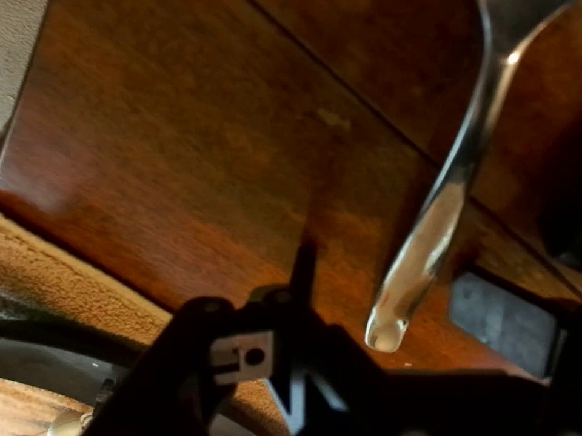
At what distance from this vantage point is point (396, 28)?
0.099 metres

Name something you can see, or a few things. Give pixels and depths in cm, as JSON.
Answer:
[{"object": "spoon", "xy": [434, 238], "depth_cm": 13.7}]

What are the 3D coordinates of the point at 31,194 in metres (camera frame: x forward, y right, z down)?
(0.174, -0.100, -0.009)

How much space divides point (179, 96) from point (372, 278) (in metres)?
0.095

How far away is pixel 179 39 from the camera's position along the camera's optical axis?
4.43 inches

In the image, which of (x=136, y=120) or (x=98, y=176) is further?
(x=98, y=176)

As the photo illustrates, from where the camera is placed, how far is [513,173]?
12.0cm

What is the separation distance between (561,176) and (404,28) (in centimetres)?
5.9

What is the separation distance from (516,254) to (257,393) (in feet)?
0.607

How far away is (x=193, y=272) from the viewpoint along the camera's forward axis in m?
0.193

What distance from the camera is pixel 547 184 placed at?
120 millimetres

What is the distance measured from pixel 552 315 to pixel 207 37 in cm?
11.2

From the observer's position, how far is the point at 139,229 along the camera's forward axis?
6.97 inches

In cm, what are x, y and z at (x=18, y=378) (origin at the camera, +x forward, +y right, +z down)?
(27.4, -16.5, 9.7)

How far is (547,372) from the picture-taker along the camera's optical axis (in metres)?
0.086

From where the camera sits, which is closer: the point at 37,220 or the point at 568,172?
the point at 568,172

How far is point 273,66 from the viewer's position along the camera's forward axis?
0.112m
